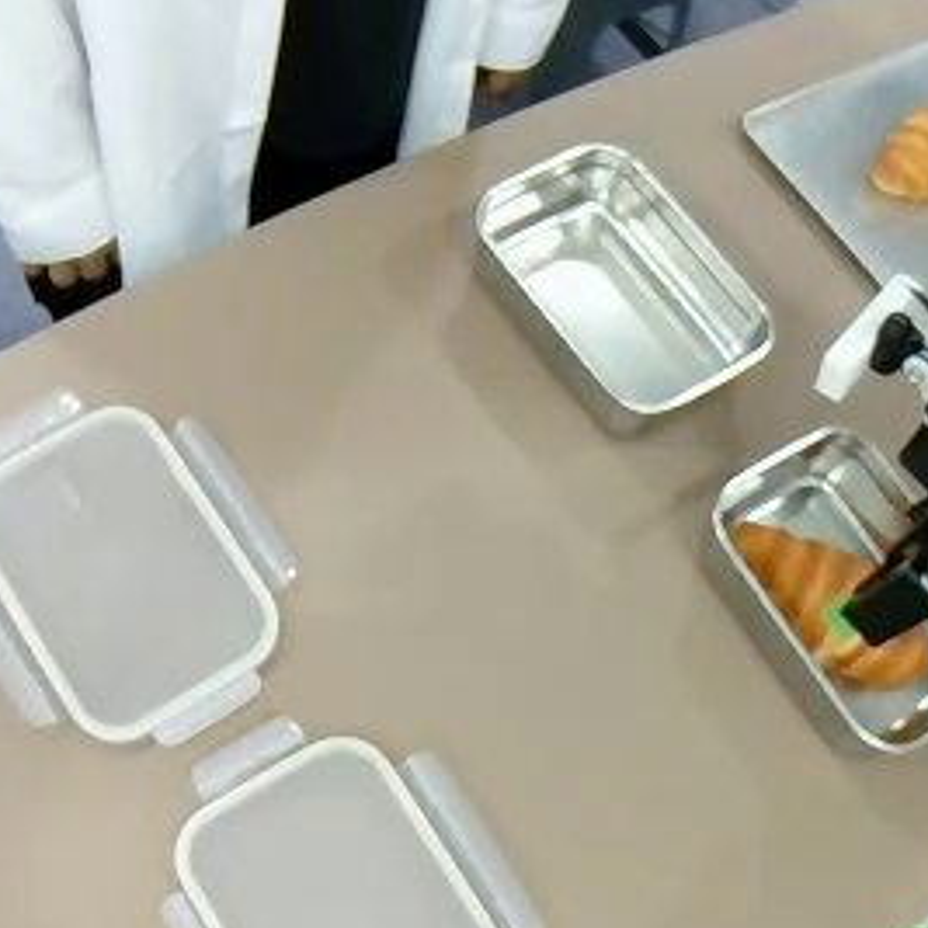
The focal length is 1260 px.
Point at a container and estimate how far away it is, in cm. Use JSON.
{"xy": [613, 279], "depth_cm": 81.6}
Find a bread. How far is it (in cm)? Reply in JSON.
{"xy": [808, 575], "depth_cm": 72.9}
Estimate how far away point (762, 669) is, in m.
0.75
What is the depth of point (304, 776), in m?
0.68
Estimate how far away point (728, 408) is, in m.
0.80
